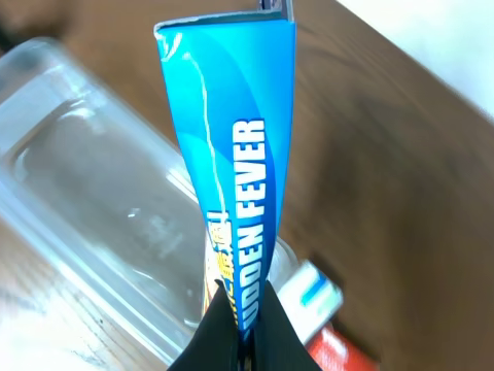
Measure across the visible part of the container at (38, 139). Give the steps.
Real size: about 18.1 cm
Edges: (40, 252), (151, 126)
Size in pixels = sqrt((151 - 40)^2 + (252 - 126)^2) = 168 px
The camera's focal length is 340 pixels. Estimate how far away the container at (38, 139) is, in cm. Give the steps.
Distance from the camera = focal length * real size / size in pixels = 340 * 18.1 / 168 = 36.6 cm
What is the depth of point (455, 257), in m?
0.404
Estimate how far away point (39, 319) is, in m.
0.335
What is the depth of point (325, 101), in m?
0.430
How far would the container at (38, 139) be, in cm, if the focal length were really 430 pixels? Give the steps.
Distance from the camera = focal length * real size / size in pixels = 430 * 18.1 / 168 = 46.3 cm
